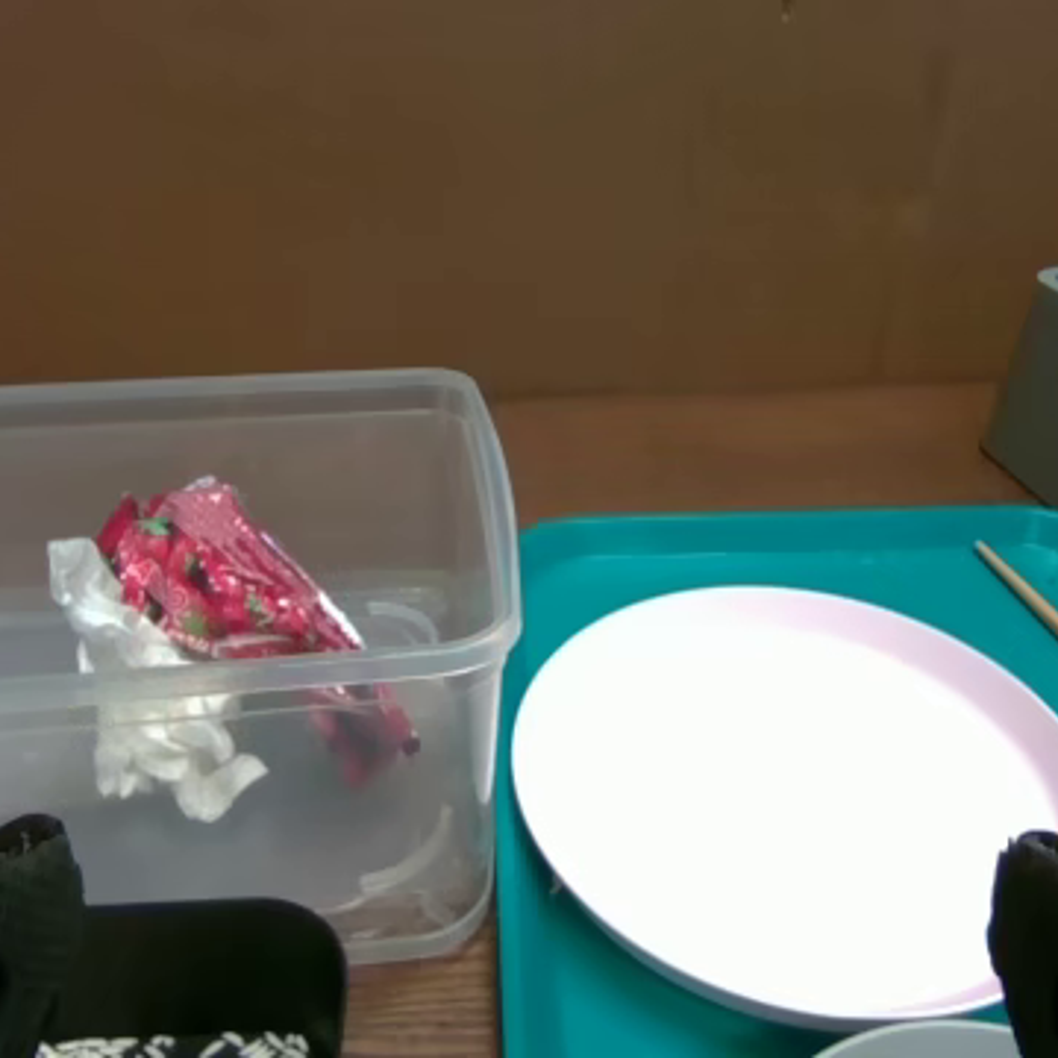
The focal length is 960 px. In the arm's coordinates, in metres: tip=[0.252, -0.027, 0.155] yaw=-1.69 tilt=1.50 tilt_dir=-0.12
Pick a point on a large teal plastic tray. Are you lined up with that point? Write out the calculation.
Large teal plastic tray: at (592, 1003)
Where the gripper would land if lowered straight down: below the picture
Error right in the picture ~ 0.017 m
Error up in the picture ~ 0.093 m
Picture right, in the arm's axes = (cos(yaw), sin(yaw)) = (cos(-1.69), sin(-1.69)) = (-0.119, -0.993)
Picture up, in the arm's axes = (-sin(yaw), cos(yaw)) = (0.993, -0.119)
Move = error right * picture right + error up * picture up = 0.017 * (-0.119, -0.993) + 0.093 * (0.993, -0.119) = (0.090, -0.028) m
Goal = tip + move = (0.252, -0.027) + (0.090, -0.028) = (0.342, -0.055) m
Distance to move = sqrt(0.090**2 + (-0.028)**2) = 0.094 m
Lined up (within 0.02 m)? 0.094 >= 0.02, so no
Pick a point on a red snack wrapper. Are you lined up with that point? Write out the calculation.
Red snack wrapper: at (216, 583)
Where the gripper would land if lowered straight down: below the picture
Error right in the picture ~ -0.104 m
Error up in the picture ~ 0.195 m
Picture right, in the arm's axes = (cos(yaw), sin(yaw)) = (cos(-1.69), sin(-1.69)) = (-0.119, -0.993)
Picture up, in the arm's axes = (-sin(yaw), cos(yaw)) = (0.993, -0.119)
Move = error right * picture right + error up * picture up = -0.104 * (-0.119, -0.993) + 0.195 * (0.993, -0.119) = (0.206, 0.080) m
Goal = tip + move = (0.252, -0.027) + (0.206, 0.080) = (0.458, 0.053) m
Distance to move = sqrt(0.206**2 + 0.080**2) = 0.221 m
Lined up (within 0.02 m)? 0.221 >= 0.02, so no
